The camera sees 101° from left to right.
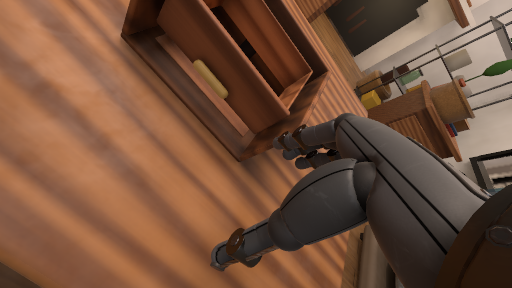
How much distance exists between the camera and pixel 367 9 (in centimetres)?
312.0

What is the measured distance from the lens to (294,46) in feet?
1.080

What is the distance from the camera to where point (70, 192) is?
0.185 metres

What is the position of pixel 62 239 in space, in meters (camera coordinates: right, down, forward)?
(-0.157, 0.078, 0.173)

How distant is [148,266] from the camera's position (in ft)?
0.669

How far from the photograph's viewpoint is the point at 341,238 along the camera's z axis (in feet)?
1.380

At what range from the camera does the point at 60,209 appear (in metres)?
0.177

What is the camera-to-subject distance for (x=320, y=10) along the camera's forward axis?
7.039ft

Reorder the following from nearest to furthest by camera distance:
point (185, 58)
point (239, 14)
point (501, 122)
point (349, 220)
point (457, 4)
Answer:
point (349, 220) → point (185, 58) → point (239, 14) → point (457, 4) → point (501, 122)

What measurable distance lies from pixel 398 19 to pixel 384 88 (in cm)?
100.1

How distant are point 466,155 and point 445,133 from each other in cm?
146.2

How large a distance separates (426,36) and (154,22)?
169.35 inches

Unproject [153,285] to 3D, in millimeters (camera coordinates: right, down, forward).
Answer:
(-97, 134, 202)

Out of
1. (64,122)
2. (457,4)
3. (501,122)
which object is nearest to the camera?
(64,122)

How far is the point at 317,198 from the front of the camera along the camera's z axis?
0.253 ft

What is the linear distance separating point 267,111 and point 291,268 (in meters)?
0.235

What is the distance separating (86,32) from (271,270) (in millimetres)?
368

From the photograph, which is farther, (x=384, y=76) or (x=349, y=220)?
(x=384, y=76)

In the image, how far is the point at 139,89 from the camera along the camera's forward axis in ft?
0.830

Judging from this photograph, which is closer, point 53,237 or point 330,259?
point 53,237

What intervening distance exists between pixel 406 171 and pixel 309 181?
0.031m

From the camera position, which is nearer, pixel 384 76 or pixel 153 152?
pixel 153 152

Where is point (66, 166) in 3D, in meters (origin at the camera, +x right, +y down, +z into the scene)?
(-0.168, 0.020, 0.189)
